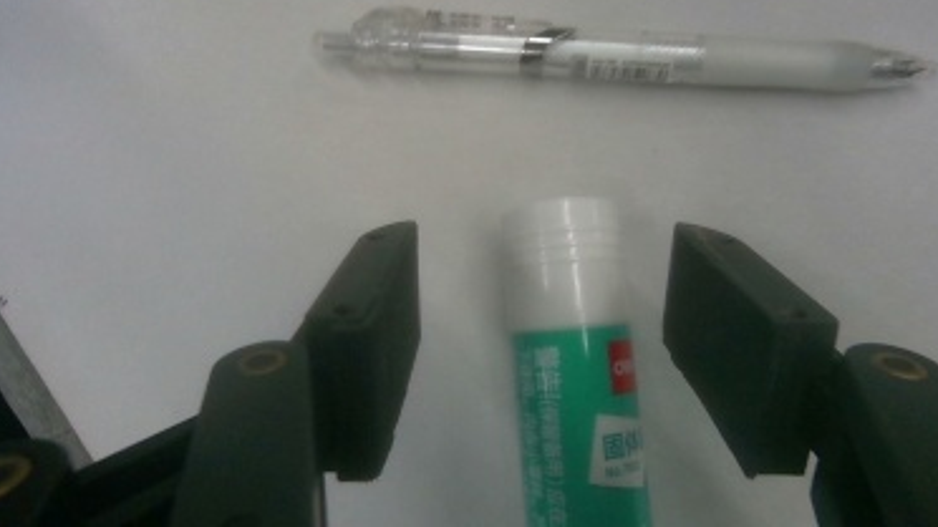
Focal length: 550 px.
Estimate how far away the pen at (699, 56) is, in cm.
13.7
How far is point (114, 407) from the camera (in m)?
0.136
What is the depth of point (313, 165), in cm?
14.3
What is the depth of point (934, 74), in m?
0.134
